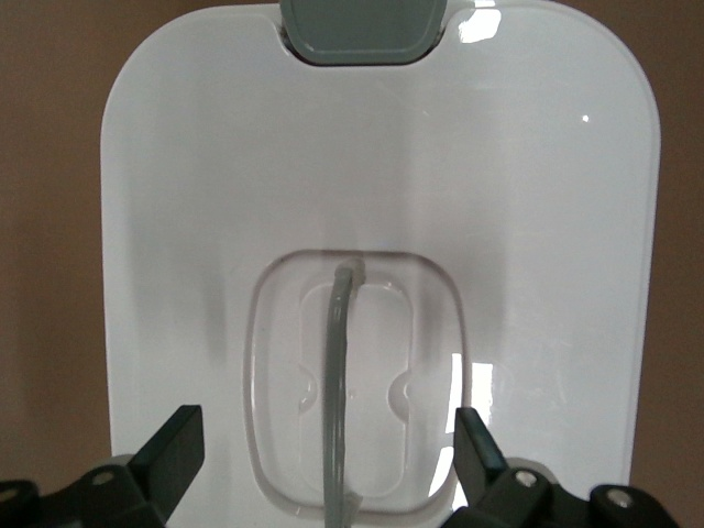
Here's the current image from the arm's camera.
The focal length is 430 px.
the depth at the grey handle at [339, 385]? 17.4cm
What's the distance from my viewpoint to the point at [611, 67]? 15.6cm
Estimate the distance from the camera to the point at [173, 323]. 19.0cm
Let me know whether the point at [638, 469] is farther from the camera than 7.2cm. Yes
